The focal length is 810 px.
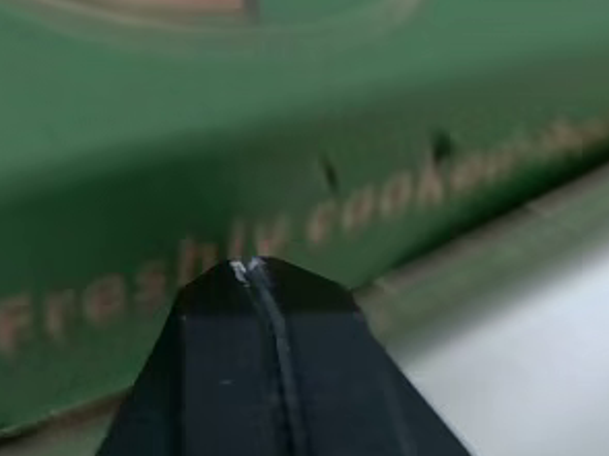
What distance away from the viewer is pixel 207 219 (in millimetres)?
96

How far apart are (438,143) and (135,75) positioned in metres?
0.047

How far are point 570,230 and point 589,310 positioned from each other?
1.9cm

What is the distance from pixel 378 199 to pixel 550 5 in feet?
0.125

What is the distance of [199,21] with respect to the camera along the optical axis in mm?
96

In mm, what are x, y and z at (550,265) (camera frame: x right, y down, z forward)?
(50, 8, 174)

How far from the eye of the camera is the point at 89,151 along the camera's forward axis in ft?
0.259

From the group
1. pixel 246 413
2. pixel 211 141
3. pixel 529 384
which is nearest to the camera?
pixel 246 413

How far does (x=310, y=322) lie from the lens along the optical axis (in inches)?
3.11

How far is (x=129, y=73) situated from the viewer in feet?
0.285

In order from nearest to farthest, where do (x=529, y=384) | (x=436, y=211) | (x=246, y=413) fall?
(x=246, y=413), (x=436, y=211), (x=529, y=384)

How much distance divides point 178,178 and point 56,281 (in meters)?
0.018

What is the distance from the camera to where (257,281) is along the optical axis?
0.292ft

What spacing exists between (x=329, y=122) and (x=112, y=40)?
0.027 metres

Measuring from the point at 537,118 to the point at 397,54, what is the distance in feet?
0.111

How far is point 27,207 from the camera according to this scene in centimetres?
7.7

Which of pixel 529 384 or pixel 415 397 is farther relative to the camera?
pixel 529 384

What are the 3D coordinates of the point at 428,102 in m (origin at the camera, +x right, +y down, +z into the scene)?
(0.015, -0.016, 0.106)

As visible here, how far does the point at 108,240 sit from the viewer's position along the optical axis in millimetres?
88

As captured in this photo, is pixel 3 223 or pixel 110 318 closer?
pixel 3 223

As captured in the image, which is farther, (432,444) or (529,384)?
(529,384)

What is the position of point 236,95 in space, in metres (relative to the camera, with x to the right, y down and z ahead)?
(-0.008, -0.015, 0.090)

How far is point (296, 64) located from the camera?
9.6 centimetres
